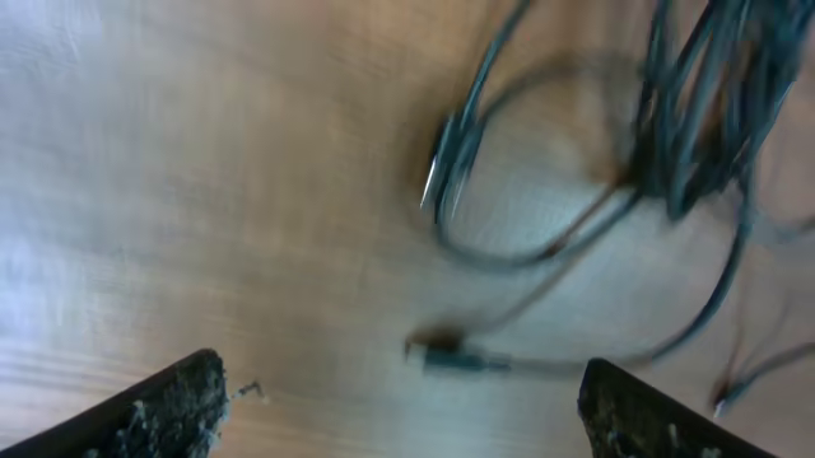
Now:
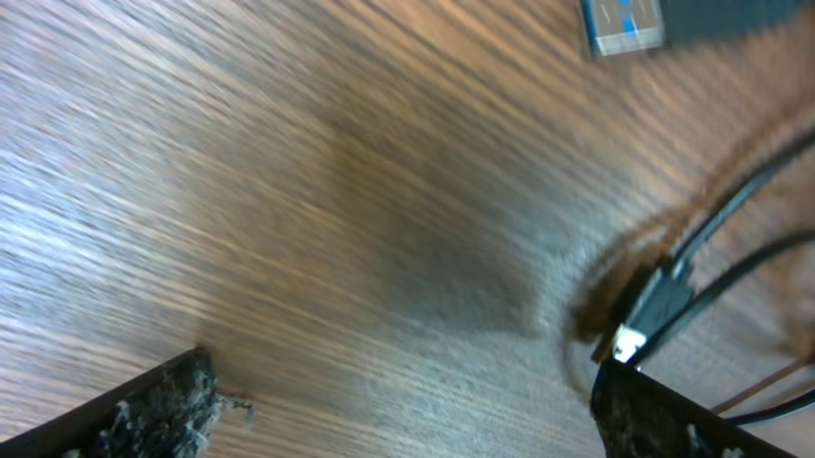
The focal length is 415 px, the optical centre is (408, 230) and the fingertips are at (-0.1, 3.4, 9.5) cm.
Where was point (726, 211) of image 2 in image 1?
[490, 59]
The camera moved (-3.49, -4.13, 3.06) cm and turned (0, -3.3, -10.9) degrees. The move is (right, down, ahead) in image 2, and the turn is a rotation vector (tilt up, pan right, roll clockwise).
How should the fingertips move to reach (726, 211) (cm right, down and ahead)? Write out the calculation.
Match in image 1: (490, 59)
Lens distortion: small
Corrected for the turn = (490, 59) rotated by (0, 3.3, 10.9) degrees = (547, 78)
Shift in x = 547 - 726 = -179 px
Pixels from centre = 547 - 408 = 139 px
Depth = (focal length * move right - pixels from centre * move ahead) / shift = (415 * (-3.49) - 139 * 3.06) / (-179) = (-1448.35 - 425.34) / (-179) = -1873.69 / (-179) = 10.5 cm
Right of the camera ~ 8.2 cm
Down from the camera ~ -0.5 cm
From the fingertips = (right, down, depth) - fingertips = (8.2, -0.5, 10.5) - (-0.1, 3.4, 9.5) = (8.3, -3.9, 1.0) cm
Between the fingers? no
